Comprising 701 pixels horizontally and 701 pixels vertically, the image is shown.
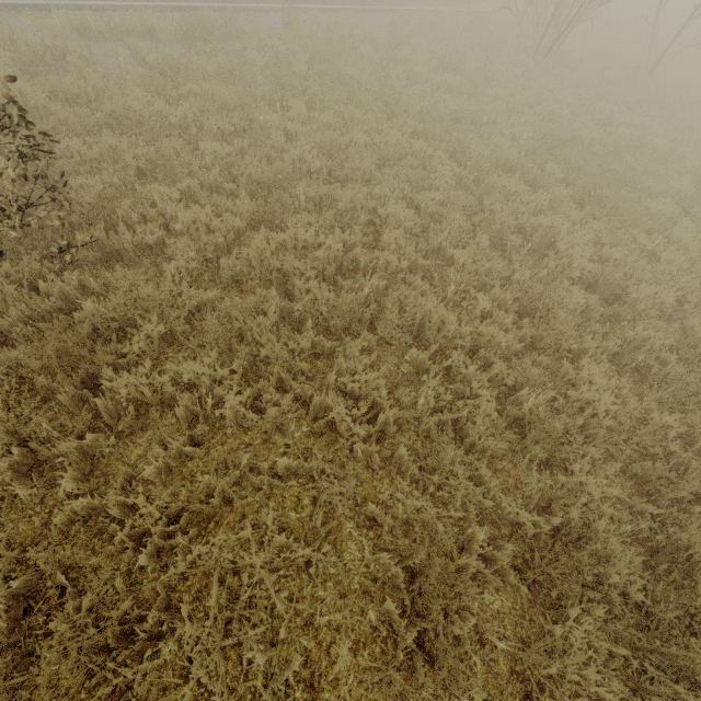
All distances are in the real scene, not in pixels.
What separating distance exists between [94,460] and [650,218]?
984 centimetres

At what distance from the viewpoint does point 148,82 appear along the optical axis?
21.4ft

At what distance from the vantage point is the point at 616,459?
4.03 meters

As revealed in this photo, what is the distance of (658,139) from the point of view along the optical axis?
920 cm

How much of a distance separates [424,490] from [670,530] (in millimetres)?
2233

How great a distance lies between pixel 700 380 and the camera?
445 centimetres

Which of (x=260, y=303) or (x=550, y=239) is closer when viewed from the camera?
(x=260, y=303)

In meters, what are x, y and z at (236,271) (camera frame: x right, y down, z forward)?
(-1.52, -1.05, 4.65)

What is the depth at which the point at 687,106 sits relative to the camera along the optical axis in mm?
12883

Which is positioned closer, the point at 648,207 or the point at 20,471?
the point at 20,471

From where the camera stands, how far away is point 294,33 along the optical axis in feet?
33.8

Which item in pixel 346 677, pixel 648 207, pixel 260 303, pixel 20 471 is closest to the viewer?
pixel 346 677

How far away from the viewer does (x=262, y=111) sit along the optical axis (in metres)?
7.29

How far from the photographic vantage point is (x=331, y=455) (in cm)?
353

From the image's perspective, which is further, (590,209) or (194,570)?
(590,209)

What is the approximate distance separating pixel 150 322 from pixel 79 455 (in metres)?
1.47

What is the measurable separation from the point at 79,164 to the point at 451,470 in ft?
22.7

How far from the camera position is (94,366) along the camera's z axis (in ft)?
11.1

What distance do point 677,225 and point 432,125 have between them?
17.5ft

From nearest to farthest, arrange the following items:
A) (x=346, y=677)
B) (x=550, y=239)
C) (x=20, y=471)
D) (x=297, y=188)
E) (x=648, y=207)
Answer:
(x=346, y=677), (x=20, y=471), (x=297, y=188), (x=550, y=239), (x=648, y=207)

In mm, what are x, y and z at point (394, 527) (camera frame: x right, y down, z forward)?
(399, 1590, 3150)

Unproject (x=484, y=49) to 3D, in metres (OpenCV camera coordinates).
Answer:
(5.12, -11.47, 13.38)
